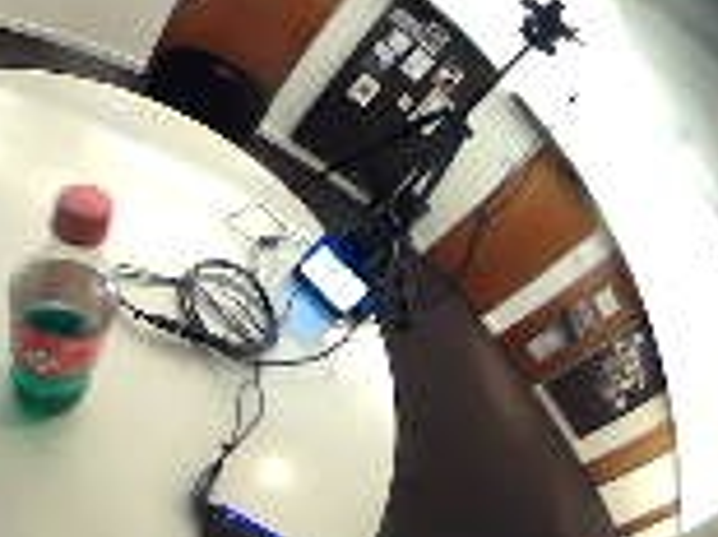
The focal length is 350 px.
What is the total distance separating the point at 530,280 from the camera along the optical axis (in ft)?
12.578

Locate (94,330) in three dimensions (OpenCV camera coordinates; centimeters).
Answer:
(-17.1, 3.4, 18.3)

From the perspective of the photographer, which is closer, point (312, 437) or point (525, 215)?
point (312, 437)

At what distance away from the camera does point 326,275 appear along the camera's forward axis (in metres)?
0.670

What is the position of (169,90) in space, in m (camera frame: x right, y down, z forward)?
(-0.645, -0.730, 1.176)

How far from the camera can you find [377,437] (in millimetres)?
515

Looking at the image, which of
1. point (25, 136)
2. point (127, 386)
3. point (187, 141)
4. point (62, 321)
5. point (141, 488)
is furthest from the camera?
point (187, 141)

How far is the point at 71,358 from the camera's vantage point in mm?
180

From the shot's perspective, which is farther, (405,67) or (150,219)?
(405,67)

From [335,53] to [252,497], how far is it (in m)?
3.361

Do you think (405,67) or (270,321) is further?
(405,67)

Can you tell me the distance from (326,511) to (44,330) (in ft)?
1.206

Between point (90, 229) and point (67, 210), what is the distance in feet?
0.055

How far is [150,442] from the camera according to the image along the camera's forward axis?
26.2cm

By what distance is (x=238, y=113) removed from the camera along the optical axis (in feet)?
4.220

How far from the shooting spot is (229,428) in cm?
34.1

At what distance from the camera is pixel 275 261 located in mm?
645

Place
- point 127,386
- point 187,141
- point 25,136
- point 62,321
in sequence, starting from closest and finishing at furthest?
point 62,321 → point 127,386 → point 25,136 → point 187,141

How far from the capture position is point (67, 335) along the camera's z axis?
0.167m

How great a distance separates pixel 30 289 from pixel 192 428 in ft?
0.752

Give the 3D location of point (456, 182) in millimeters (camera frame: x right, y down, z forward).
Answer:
(937, -816, 3483)

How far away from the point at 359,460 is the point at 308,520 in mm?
135

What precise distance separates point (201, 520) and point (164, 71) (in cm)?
147.0
